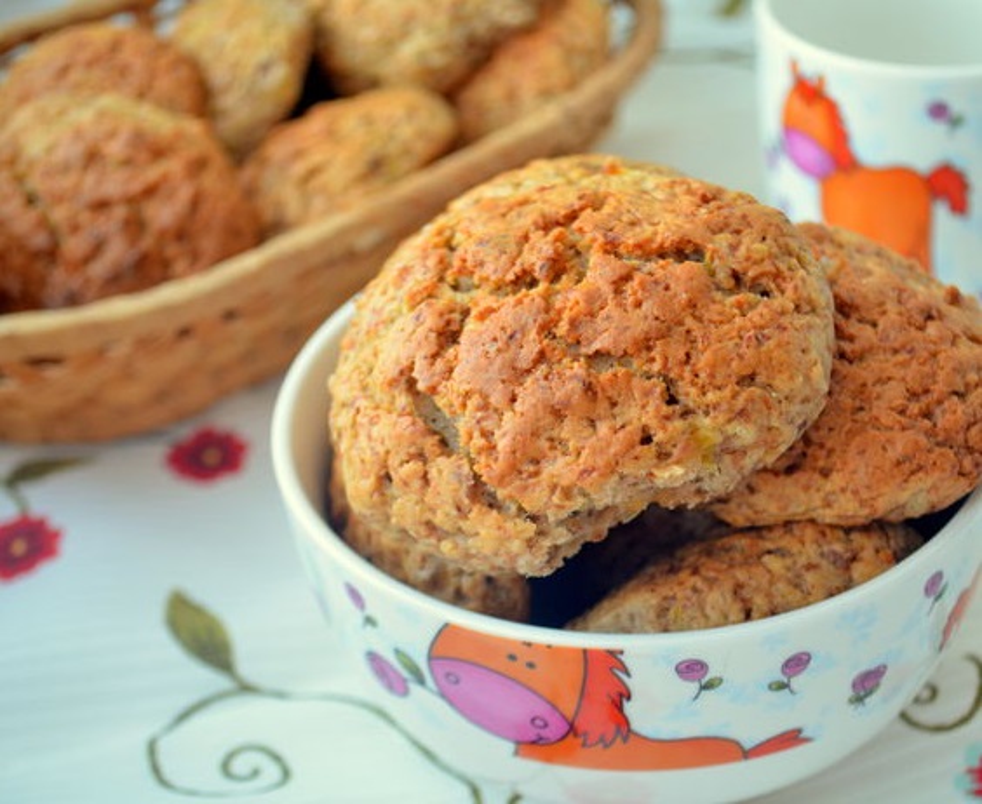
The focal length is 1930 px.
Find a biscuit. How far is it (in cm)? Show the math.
Position in the image: (575, 361)
Opposite edges: (338, 448), (819, 270)
Size in the image = sqrt((819 - 338)^2 + (448 - 270)^2) = 513 px
True size: about 8.2 cm
Distance from the camera = focal length * true size / size in the image = 1930 * 8.2 / 513 = 30.8 cm
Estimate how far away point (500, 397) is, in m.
0.307
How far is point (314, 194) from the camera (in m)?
0.454
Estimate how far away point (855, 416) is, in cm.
31.7
